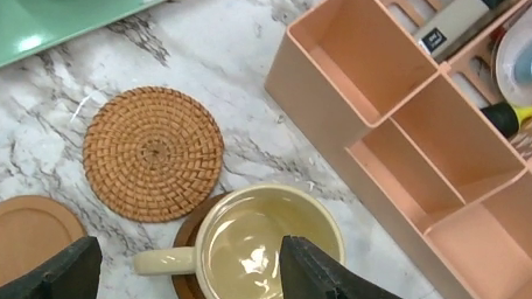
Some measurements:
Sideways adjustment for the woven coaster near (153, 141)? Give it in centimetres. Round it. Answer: left 3 centimetres
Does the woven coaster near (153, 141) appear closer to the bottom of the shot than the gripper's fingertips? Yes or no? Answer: no
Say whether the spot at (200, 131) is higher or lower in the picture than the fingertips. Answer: higher
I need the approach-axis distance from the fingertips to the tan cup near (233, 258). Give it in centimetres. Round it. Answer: 9 centimetres
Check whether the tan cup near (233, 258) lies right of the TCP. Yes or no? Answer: yes
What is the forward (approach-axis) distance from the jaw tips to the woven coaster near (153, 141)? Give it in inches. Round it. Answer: 7 inches
